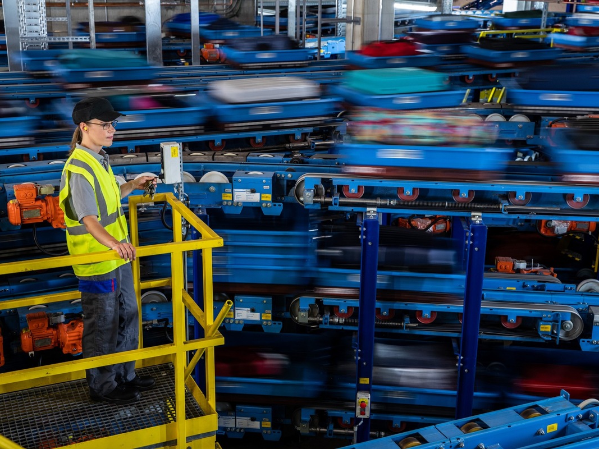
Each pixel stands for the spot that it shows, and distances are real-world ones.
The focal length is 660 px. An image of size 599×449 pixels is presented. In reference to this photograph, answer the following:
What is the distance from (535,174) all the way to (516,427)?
2.22 metres

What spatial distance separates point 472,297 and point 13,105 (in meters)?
5.51

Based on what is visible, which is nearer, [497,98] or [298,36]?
[497,98]

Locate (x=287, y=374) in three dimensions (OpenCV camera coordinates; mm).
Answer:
(-101, 1284, 5679)

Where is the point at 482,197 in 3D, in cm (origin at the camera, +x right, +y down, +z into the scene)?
(139, -21, 505)

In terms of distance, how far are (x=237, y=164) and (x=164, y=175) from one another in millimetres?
1302

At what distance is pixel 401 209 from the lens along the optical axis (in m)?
5.01

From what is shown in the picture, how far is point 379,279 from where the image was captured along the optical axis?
17.8ft

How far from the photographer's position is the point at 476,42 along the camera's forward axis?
465 inches

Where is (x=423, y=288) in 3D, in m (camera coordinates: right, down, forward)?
(1.01, 0.52, 5.41)

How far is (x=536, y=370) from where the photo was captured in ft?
18.8

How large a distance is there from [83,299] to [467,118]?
3.16 metres

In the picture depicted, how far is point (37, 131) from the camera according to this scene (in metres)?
7.69

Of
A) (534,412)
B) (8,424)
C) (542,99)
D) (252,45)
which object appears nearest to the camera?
(8,424)

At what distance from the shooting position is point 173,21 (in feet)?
56.5

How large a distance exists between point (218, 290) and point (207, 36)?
10.9 meters

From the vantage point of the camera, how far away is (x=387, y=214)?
6898 millimetres

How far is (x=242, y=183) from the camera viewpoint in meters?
5.30

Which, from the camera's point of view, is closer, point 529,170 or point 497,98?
point 529,170

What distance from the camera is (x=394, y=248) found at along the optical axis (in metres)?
5.63

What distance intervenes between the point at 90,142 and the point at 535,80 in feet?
17.3

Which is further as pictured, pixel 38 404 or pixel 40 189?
pixel 40 189

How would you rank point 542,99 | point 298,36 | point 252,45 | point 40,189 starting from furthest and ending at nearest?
point 298,36 > point 252,45 > point 542,99 > point 40,189
